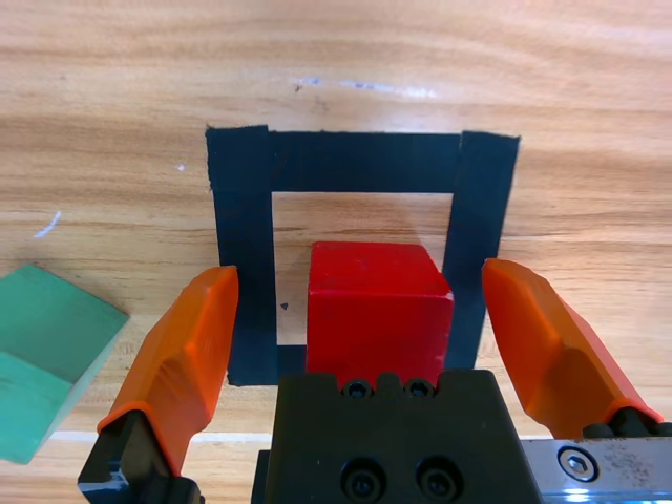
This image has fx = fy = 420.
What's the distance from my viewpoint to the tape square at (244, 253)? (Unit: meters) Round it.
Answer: Approximately 0.15 meters
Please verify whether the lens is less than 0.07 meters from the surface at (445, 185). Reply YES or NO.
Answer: NO
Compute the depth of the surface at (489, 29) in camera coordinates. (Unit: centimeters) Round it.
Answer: Approximately 12 centimeters
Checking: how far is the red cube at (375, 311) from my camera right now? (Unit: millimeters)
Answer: Approximately 110 millimeters
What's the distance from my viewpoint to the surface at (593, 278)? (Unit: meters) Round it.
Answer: Approximately 0.16 meters
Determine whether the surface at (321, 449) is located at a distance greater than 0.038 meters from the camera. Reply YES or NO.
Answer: YES
